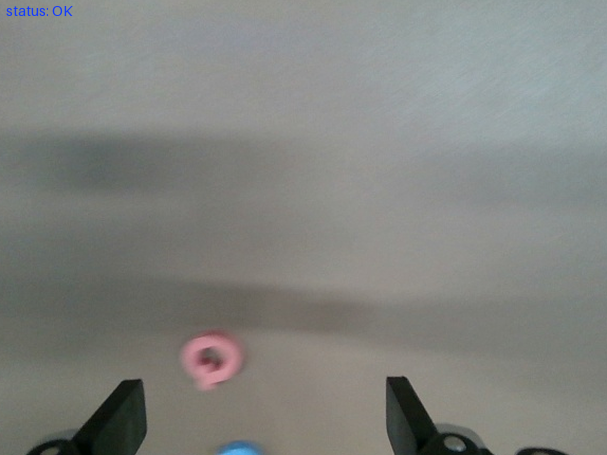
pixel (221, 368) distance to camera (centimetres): 24.9
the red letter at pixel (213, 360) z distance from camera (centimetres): 25.3
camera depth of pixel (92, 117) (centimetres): 22.0
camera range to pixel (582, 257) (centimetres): 23.1
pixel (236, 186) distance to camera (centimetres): 22.7
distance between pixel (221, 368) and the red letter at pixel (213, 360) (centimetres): 0.8
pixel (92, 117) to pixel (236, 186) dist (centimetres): 8.7
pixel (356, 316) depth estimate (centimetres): 24.4
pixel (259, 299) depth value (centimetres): 24.4
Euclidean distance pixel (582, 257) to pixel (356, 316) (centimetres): 13.0
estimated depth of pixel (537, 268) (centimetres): 23.3
